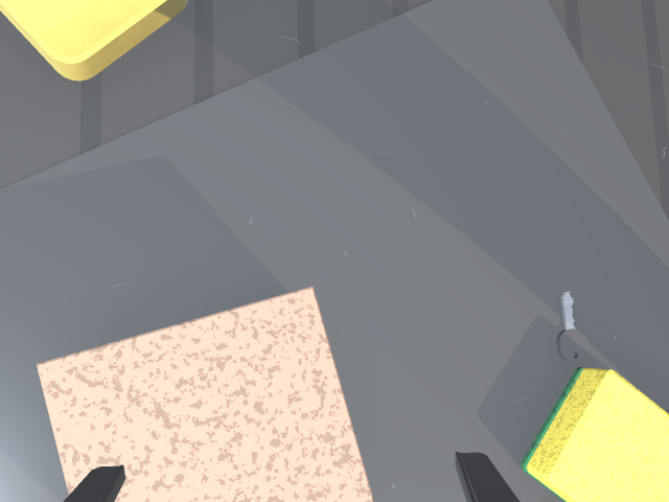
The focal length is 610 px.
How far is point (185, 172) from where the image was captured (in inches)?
13.26

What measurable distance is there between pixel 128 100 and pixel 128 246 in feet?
0.27

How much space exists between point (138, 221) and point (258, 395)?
0.12 metres

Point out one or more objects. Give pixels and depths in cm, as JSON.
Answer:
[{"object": "key", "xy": [571, 335], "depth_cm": 37.0}, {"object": "sponge", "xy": [602, 442], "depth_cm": 33.3}, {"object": "box", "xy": [212, 410], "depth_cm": 25.6}]

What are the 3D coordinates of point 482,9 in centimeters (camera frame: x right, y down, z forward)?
(9.4, -15.3, 39.1)

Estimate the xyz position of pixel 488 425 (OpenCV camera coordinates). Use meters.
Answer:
(0.089, 0.101, 0.355)

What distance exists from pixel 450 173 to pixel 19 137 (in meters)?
0.24

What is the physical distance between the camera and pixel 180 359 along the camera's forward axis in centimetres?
25.6

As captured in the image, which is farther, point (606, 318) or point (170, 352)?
point (606, 318)

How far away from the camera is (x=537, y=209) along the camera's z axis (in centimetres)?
38.0

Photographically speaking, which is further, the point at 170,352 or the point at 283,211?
the point at 283,211

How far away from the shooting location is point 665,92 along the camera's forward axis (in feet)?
1.36

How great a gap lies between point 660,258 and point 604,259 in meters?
0.04

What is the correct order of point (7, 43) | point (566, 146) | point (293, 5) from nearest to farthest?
point (7, 43), point (293, 5), point (566, 146)

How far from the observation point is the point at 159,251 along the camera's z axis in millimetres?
328

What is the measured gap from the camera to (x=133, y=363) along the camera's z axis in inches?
9.92

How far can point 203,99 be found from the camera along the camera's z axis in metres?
0.35

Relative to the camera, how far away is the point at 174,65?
0.34 meters
